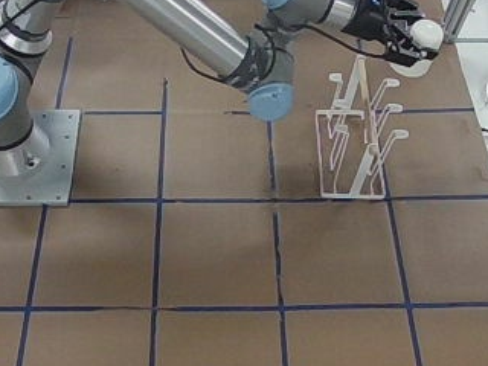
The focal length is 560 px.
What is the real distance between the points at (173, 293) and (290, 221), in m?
0.283
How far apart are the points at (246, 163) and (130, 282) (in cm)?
36.4
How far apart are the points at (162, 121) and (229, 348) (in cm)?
55.3
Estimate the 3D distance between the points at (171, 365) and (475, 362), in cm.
54.1
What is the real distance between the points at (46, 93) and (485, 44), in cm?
114.8
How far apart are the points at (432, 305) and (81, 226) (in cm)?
70.4
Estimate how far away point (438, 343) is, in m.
1.023
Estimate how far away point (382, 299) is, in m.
1.062
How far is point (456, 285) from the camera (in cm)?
107.8
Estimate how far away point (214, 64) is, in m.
0.907
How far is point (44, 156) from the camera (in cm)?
120.4
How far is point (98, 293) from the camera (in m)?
1.082
